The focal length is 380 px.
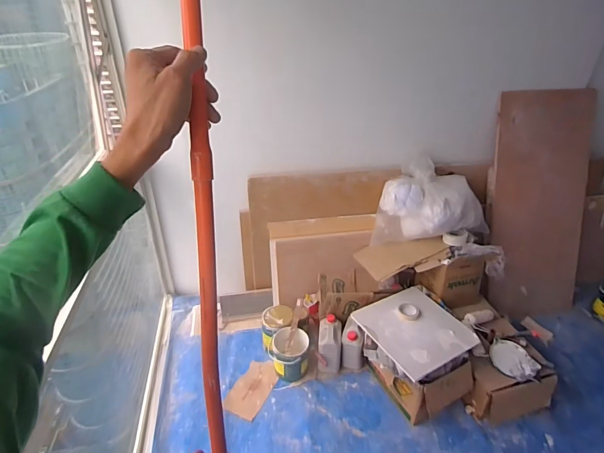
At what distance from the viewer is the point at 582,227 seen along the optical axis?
2314mm

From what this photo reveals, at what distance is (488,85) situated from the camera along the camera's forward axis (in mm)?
2035

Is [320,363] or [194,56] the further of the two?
[320,363]

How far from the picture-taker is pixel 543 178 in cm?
225.5

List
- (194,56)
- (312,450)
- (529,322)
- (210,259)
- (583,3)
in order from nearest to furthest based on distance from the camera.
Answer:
(194,56)
(210,259)
(312,450)
(583,3)
(529,322)

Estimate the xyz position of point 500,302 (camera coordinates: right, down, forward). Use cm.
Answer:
(117.4, 44.8, 224.3)

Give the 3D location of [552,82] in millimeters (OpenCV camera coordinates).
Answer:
(1373, -791, 2073)

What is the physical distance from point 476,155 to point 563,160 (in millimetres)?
553

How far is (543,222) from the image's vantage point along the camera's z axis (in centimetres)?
232.9

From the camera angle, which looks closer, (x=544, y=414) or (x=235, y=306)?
(x=544, y=414)

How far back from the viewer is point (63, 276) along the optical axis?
1.162 feet

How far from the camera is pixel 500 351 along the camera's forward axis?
5.771ft

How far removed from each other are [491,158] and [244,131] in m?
1.37

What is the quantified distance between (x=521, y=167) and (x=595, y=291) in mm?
906

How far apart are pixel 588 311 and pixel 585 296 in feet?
0.30

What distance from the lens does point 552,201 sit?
7.516 ft

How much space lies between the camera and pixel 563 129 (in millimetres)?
2141

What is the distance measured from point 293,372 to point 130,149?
1.70 metres

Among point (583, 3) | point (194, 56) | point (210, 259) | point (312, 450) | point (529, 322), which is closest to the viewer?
point (194, 56)

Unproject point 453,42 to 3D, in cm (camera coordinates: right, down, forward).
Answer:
(77.4, -94.2, 194.1)

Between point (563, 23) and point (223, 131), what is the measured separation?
180.9 cm

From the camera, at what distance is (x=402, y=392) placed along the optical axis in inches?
67.13

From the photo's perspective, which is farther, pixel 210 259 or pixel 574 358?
pixel 574 358
